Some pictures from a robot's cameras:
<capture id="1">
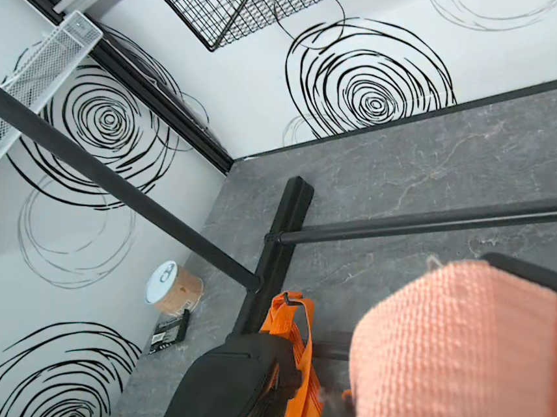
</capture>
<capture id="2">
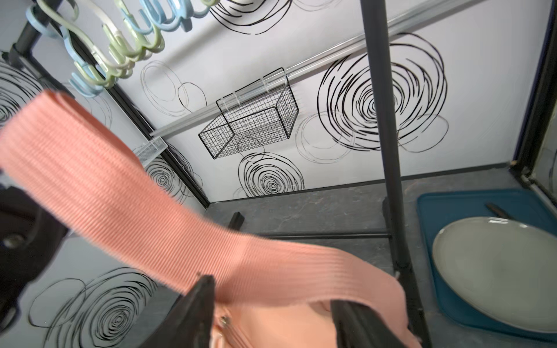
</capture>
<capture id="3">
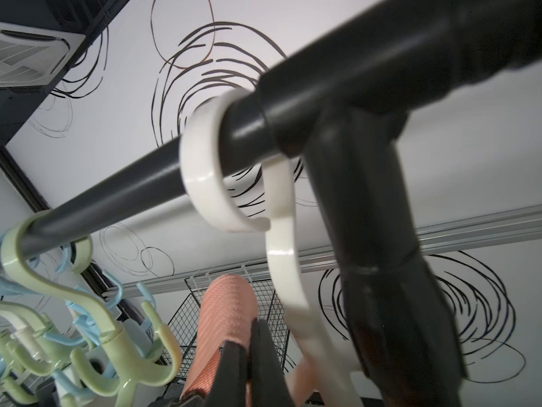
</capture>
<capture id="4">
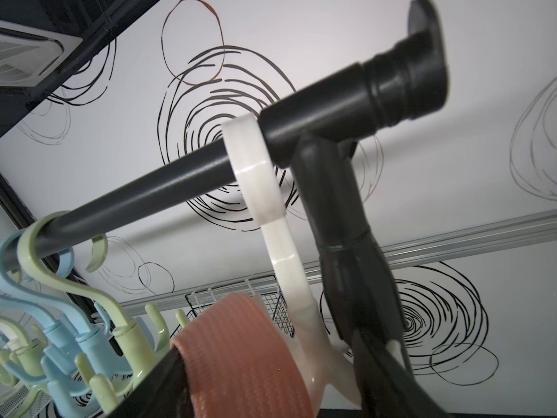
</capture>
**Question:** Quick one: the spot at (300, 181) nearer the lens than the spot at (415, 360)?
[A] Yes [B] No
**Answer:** [A] Yes

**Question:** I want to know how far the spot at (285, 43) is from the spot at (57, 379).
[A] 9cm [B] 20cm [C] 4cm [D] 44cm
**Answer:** [D] 44cm

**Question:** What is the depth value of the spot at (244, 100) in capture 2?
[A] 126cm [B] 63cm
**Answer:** [B] 63cm

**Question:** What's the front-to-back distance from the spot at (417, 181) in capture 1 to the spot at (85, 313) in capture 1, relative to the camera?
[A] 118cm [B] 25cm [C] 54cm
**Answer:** [B] 25cm

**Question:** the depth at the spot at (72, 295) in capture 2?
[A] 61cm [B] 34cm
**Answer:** [A] 61cm

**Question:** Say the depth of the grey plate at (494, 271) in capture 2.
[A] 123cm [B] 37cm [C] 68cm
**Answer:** [B] 37cm

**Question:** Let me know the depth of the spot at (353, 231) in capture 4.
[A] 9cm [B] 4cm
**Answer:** [A] 9cm

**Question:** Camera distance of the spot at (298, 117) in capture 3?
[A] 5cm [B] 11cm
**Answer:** [A] 5cm

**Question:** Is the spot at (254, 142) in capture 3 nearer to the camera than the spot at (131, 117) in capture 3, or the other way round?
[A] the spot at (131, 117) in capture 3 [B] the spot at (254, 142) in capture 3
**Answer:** [B] the spot at (254, 142) in capture 3

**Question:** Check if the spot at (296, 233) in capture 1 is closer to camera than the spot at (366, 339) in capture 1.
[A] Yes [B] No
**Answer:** [B] No

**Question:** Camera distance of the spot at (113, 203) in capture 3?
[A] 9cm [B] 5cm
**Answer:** [A] 9cm

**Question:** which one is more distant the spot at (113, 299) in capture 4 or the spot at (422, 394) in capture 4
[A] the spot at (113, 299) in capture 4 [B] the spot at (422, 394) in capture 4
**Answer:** [A] the spot at (113, 299) in capture 4

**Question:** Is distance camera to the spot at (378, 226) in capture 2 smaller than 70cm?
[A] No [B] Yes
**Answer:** [B] Yes

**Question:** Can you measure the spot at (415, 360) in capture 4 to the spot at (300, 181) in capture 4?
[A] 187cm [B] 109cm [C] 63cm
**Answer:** [C] 63cm

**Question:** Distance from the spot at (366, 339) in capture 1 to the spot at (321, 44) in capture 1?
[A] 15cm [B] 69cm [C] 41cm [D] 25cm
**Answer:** [B] 69cm

